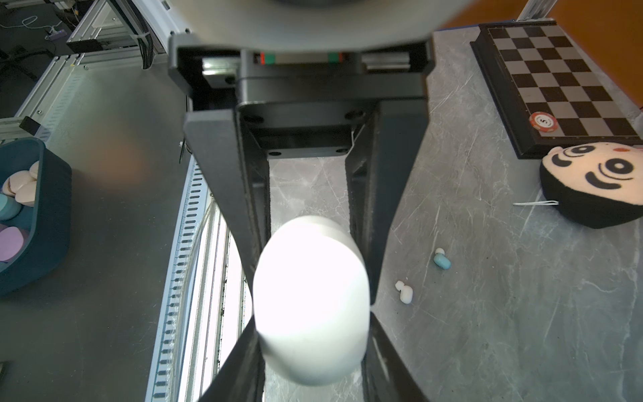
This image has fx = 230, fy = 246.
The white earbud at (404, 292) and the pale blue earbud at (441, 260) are 7cm apart.
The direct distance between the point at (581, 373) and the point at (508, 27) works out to 59cm.
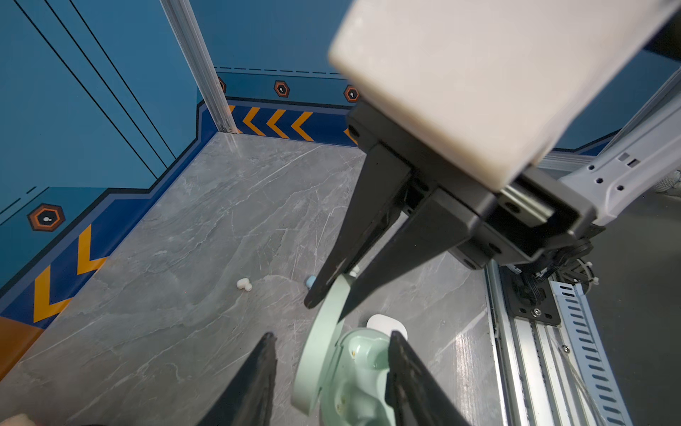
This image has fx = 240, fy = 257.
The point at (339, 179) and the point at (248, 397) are 53cm apart.
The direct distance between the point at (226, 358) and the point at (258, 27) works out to 64cm.
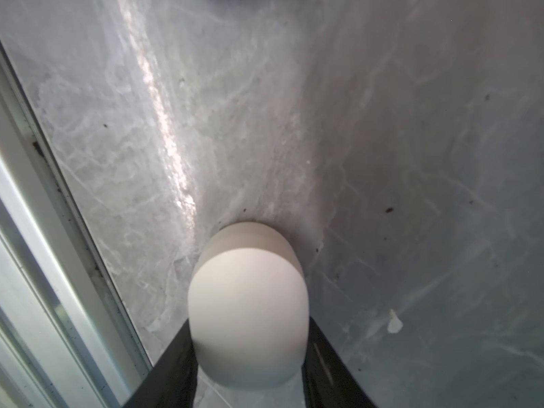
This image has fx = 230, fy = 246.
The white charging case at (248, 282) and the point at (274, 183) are 3cm apart.
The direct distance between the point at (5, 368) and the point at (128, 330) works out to 7cm.
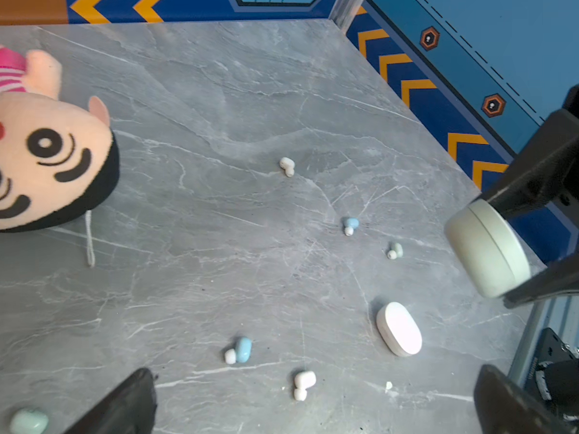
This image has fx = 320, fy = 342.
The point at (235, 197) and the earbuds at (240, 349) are 17cm apart.
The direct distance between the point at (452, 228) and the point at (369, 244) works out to 31cm.
